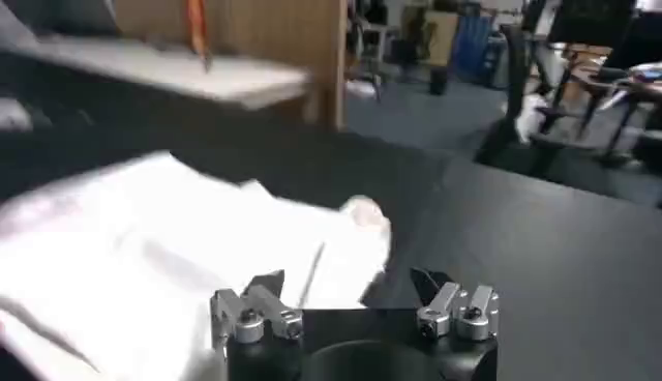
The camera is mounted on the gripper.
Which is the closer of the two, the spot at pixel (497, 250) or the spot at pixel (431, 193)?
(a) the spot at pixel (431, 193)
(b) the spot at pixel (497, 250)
b
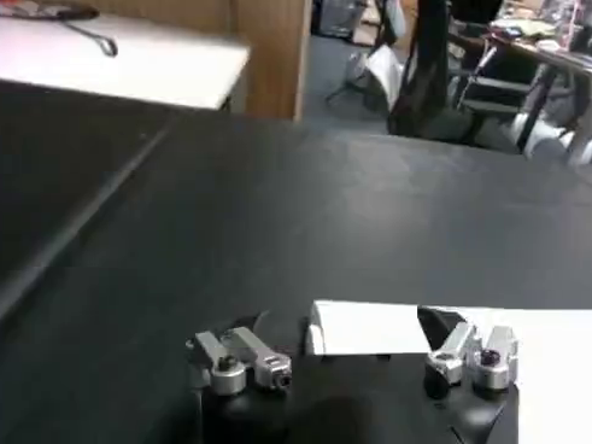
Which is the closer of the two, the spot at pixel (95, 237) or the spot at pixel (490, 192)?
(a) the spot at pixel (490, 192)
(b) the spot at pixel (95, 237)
b
